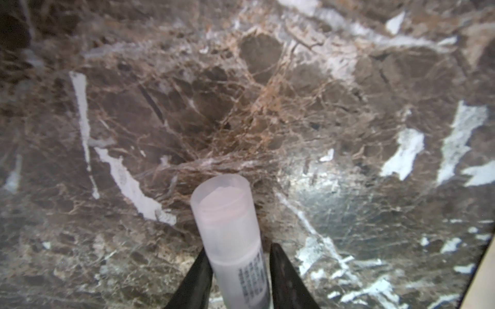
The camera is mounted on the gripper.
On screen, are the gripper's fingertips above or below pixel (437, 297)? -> above
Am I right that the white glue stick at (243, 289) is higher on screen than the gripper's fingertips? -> no
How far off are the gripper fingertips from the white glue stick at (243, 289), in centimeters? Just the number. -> 2.1
